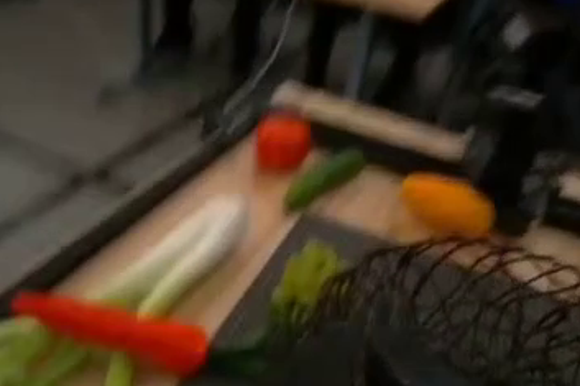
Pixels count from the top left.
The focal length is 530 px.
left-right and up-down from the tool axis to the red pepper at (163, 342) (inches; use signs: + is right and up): (-5.0, -5.7)
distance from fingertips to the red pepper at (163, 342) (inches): 12.9
